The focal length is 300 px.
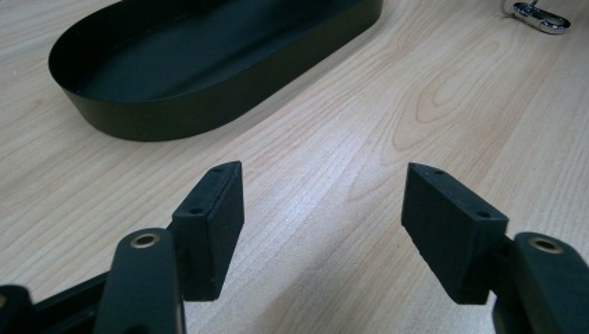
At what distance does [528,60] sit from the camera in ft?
0.736

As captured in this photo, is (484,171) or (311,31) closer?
(484,171)

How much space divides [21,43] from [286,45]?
0.260 metres

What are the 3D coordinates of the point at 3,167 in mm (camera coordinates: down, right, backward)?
(0, -174, -179)

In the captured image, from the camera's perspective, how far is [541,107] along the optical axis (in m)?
0.191

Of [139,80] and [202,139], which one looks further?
[139,80]

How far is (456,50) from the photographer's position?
237 millimetres

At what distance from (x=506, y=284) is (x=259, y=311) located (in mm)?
91

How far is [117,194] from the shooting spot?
16.3 cm

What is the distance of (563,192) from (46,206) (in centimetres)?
27.0

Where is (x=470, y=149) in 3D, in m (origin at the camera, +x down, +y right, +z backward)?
(-0.010, 0.101, -0.172)

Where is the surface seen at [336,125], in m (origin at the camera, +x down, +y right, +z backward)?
(-0.026, 0.026, -0.190)

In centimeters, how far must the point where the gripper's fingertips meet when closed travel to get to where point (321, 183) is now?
4.9

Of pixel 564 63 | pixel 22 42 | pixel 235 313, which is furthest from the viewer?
pixel 22 42

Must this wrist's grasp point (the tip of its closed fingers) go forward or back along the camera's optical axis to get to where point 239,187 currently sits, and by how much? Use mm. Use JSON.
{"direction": "back", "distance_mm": 17}

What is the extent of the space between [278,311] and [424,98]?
0.531 feet

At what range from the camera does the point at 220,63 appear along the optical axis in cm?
23.5

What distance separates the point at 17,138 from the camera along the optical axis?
0.639 feet

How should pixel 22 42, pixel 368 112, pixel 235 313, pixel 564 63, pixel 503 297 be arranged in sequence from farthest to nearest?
pixel 22 42
pixel 564 63
pixel 368 112
pixel 235 313
pixel 503 297

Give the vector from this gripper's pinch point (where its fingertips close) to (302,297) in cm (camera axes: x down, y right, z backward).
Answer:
(4.7, -0.6, -1.3)

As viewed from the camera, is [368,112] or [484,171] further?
[368,112]

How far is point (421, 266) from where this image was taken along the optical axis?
13.2 cm

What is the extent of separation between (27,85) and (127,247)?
0.253 m

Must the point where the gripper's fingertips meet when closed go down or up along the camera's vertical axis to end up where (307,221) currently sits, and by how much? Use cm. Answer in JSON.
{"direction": "down", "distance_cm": 1.9}

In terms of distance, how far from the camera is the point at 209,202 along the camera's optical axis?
2.93 inches

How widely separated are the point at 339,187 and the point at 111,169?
5.18 inches

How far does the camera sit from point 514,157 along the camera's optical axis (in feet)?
0.548
